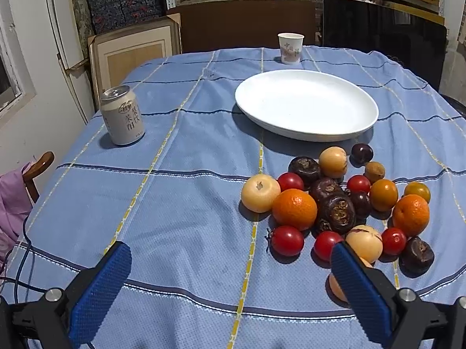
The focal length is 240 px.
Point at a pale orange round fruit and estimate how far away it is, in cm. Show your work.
Pixel: (294, 205)
Opposite edges: (273, 202), (316, 215)
Span in pixels = √((316 - 273)² + (215 - 202)²) = 45 px
Actual span ≈ 4.5 cm
Depth = focal length · actual span / span in pixels = 240 · 4.5 / 45 = 24.0 cm
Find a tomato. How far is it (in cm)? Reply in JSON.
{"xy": [327, 239], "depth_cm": 21.0}
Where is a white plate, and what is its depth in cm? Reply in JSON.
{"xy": [305, 105], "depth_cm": 42.6}
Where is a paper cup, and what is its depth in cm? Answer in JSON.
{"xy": [289, 41], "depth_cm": 57.2}
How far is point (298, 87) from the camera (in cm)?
47.8
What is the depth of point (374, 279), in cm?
7.2
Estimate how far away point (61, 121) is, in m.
1.221
